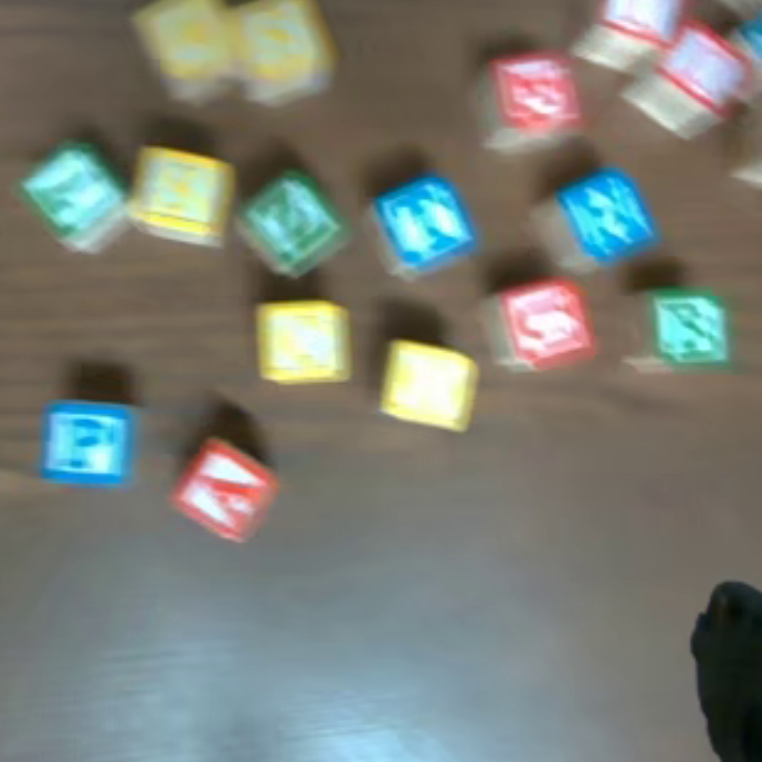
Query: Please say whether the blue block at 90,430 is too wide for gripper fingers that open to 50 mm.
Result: no
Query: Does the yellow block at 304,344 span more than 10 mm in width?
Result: yes
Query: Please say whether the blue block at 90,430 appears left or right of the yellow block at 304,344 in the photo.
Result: left
